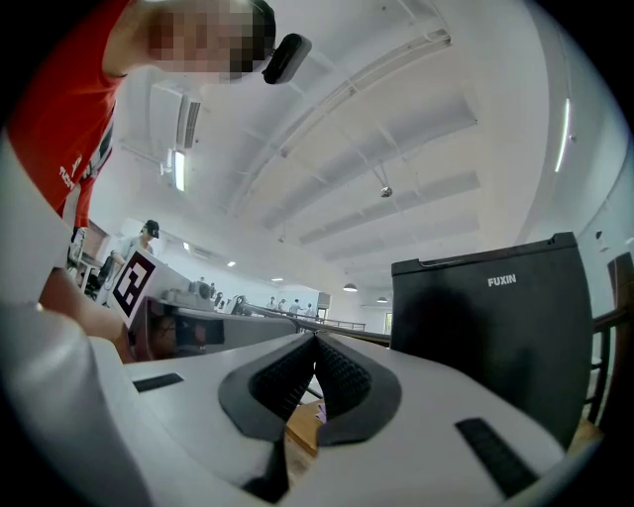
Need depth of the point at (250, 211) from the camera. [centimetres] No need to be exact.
I'd say 418 cm.

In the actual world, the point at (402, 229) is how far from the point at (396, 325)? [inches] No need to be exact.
Estimated: 178 in.

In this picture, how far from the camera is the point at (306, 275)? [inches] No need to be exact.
The point at (306, 275) sits about 239 in away.

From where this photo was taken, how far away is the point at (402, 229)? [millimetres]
4019 mm from the camera.

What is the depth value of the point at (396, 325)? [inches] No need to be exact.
Estimated at 10 in.

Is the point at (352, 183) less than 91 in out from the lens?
no

